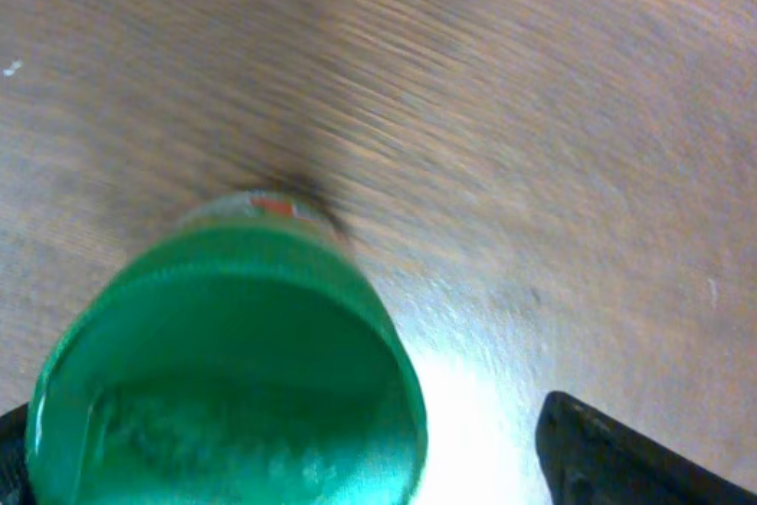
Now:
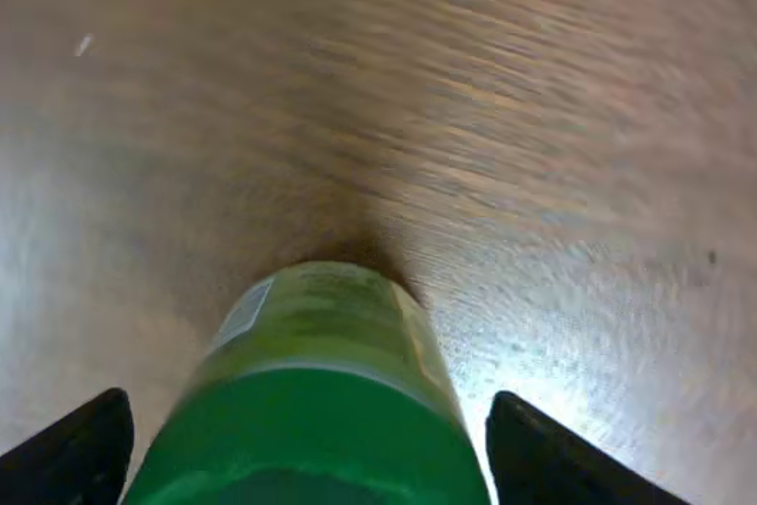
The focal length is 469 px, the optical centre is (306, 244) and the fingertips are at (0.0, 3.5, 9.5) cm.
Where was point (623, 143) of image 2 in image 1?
[470, 199]
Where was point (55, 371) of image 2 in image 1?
out of view
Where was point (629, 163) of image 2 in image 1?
[474, 215]
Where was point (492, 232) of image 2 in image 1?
[367, 264]
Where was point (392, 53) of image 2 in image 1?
[289, 109]
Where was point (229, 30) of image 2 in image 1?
[149, 74]
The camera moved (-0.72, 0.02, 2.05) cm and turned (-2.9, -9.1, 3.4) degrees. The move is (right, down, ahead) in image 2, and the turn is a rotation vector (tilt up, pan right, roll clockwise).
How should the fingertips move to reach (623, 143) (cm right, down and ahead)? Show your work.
Same point in image 1: (470, 199)
Lens distortion: small
Without the rotation = (470, 199) rotated by (2.9, 9.1, -3.4) degrees = (557, 158)
Disparity in x = 557 − 623 = -66 px
Pixels from centre = 557 − 306 = 251 px
Depth = (focal length × move right − pixels from centre × move ahead) ÷ disparity = (469 × (-0.72) − 251 × 2.05) ÷ (-66) = (-337.68 − 514.55) ÷ (-66) = -852.23 ÷ (-66) = 12.9 cm
Right of the camera = (x − centre x) × depth ÷ focal length = (623 − 306) × 12.9 ÷ 469 = 8.7 cm
Down from the camera = (y − centre y) × depth ÷ focal length = (143 − 244) × 12.9 ÷ 469 = -2.8 cm
Offset = (right, down, depth) − fingertips = (8.7, -2.8, 12.9) − (0.0, 3.5, 9.5) = (8.7, -6.3, 3.4) cm
Between the fingers? no
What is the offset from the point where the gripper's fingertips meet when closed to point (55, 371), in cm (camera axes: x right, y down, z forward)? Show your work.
Same point in image 1: out of view, so can't triangulate
Depth ≈ 16.1 cm
Right of the camera = (x − centre x) × depth ÷ focal length = (55 − 306) × 16.1 ÷ 469 = -8.6 cm
Down from the camera = (y − centre y) × depth ÷ focal length = (371 − 244) × 16.1 ÷ 469 = 4.4 cm
Offset = (right, down, depth) − fingertips = (-8.6, 4.4, 16.1) − (0.0, 3.5, 9.5) = (-8.6, 0.9, 6.6) cm
Between the fingers? no
